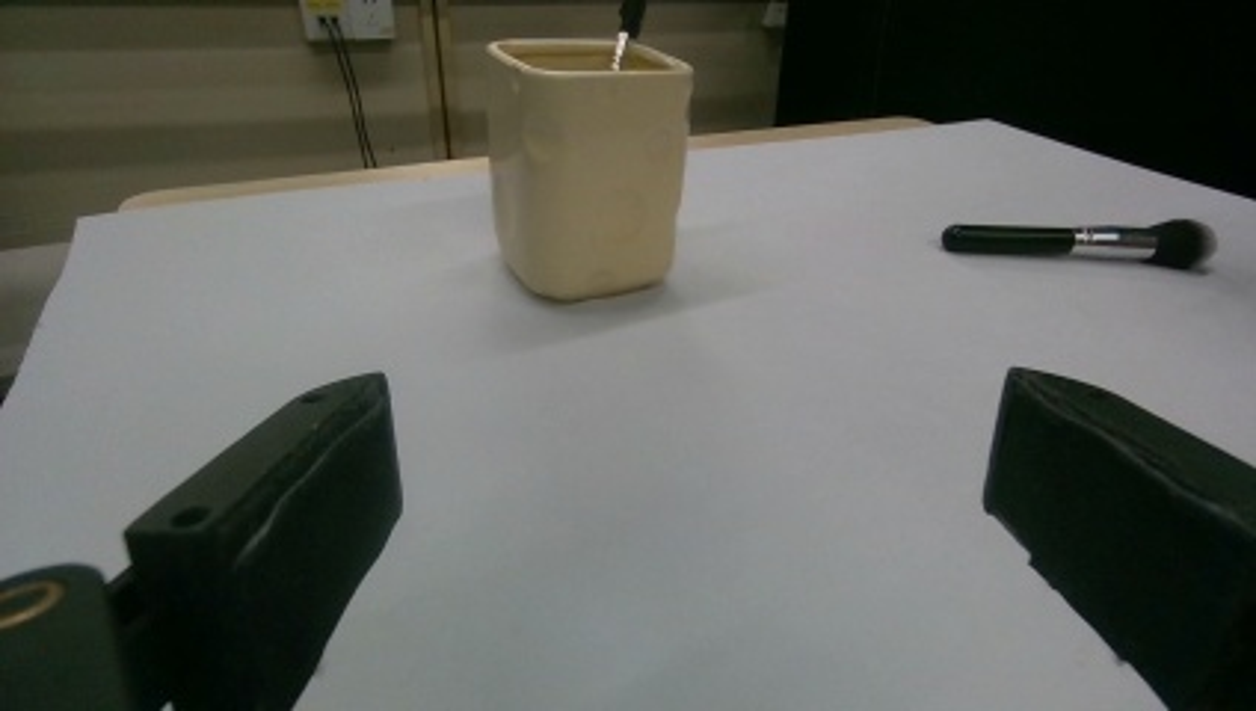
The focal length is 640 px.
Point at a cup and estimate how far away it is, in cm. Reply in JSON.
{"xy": [588, 119], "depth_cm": 26.9}
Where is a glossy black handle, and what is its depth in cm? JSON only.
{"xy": [967, 238], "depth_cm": 39.7}
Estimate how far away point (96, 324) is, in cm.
28.9
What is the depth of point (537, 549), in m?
0.200
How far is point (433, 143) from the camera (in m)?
1.485
